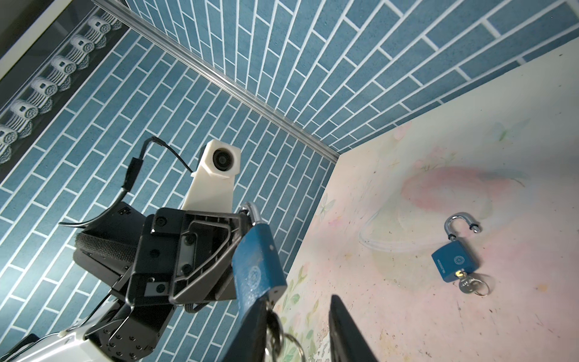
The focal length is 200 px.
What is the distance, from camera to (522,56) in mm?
301

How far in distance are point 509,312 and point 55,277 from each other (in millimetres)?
944

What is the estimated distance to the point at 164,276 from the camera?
0.148 meters

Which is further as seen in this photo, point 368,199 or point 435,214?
point 368,199

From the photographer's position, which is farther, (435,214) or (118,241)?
(435,214)

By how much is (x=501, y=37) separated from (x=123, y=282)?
0.556m

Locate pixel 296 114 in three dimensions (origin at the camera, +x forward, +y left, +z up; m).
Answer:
(0.727, -0.007, 0.251)

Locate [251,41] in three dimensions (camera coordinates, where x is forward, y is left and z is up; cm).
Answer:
(52.4, 10.9, 35.6)

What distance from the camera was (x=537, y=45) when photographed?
0.285 m

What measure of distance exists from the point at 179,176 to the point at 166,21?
0.440m

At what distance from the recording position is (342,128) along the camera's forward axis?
2.199 ft

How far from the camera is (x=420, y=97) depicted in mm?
438

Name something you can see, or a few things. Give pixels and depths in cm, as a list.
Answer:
- held padlock [257, 265]: 9.5 cm

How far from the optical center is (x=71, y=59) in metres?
0.613

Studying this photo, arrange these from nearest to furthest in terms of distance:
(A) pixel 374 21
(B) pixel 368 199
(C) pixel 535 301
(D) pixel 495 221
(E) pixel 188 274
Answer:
(E) pixel 188 274
(C) pixel 535 301
(D) pixel 495 221
(A) pixel 374 21
(B) pixel 368 199

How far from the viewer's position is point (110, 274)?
0.198 m

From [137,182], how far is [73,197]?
0.161 m

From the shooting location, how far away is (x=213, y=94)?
729 mm
